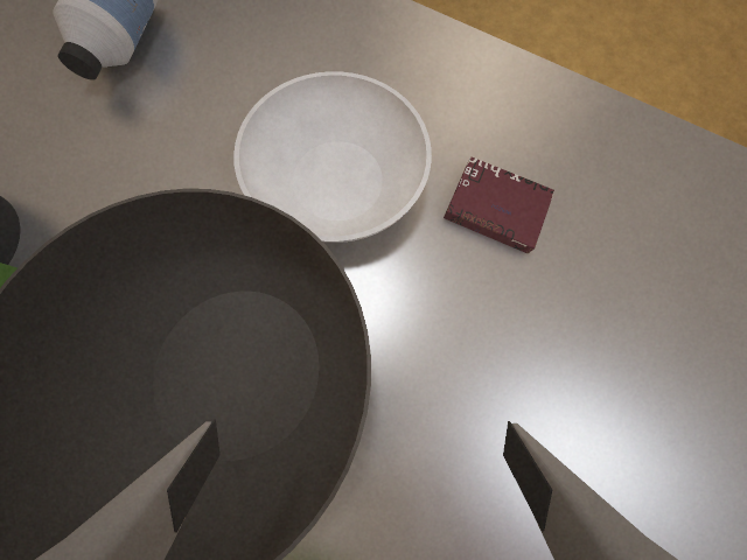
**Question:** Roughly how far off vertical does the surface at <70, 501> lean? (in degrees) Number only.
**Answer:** 16

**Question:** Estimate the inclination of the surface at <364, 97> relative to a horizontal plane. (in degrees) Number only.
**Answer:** 60

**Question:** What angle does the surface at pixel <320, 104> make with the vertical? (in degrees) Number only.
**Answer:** 38

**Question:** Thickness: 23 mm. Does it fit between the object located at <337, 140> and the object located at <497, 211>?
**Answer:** yes

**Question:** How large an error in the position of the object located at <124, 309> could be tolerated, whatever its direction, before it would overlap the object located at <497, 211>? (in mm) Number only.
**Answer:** 136

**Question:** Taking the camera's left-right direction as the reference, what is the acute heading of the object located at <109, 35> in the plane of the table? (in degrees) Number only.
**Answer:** 80

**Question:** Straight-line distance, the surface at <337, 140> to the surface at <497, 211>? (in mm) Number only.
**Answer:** 177

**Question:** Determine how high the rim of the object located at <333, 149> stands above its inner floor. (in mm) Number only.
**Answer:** 46

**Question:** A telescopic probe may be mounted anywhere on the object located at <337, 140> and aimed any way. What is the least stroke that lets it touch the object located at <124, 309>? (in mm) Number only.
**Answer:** 13

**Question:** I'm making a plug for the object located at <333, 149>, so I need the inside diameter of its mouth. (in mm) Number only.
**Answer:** 162

